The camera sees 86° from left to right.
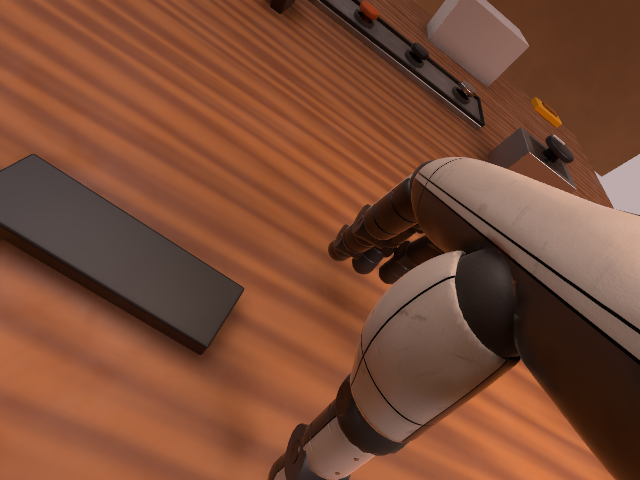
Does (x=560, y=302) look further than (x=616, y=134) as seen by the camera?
No

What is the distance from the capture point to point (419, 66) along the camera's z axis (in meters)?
0.713

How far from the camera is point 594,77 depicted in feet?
12.796

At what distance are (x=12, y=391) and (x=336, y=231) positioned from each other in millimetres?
259

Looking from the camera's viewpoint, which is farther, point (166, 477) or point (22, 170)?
point (22, 170)

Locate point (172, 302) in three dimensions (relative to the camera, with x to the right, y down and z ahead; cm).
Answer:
(-9.1, 3.9, 21.3)

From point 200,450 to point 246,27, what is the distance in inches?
19.55

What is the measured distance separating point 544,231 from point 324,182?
305 mm

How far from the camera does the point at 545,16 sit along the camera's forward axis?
3.624m

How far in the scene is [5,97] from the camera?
248 millimetres

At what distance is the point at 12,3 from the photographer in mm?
295

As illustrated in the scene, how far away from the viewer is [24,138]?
9.41 inches

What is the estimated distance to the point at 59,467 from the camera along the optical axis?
0.165 m

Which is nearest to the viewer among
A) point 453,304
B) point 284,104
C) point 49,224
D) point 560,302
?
point 560,302

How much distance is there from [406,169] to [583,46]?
4.673 metres

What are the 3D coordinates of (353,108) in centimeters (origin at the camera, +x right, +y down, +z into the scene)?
(4.9, -19.3, 50.6)

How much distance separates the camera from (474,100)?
80.1 centimetres

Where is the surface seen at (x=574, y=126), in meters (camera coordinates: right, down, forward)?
(3.178, -1.417, 4.310)

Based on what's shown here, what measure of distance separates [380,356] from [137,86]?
33.0 cm

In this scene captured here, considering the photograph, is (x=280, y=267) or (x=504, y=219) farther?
(x=280, y=267)

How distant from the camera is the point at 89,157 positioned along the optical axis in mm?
256

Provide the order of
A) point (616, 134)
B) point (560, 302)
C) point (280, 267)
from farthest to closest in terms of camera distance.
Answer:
point (616, 134) > point (280, 267) > point (560, 302)

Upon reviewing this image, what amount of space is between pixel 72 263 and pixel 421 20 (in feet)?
3.685
